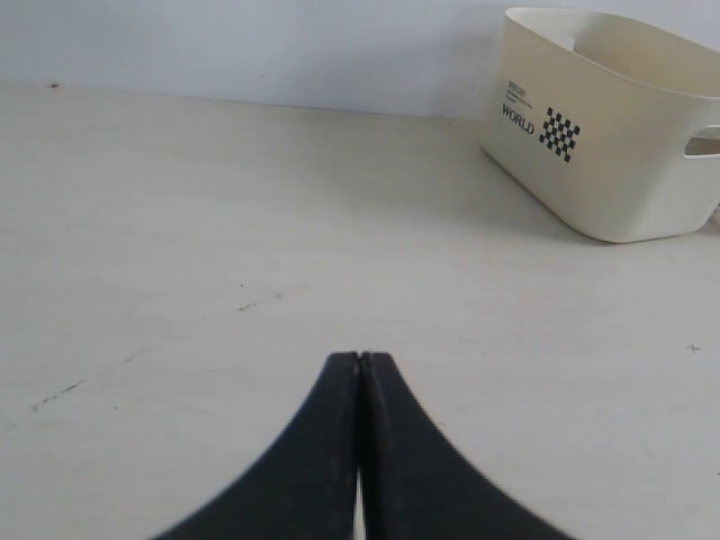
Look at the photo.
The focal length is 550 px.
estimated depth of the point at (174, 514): 261 mm
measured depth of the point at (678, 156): 435 mm
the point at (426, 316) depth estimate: 388 mm
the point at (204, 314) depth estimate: 365 mm
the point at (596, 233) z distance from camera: 491 mm
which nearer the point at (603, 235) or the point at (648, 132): The point at (648, 132)
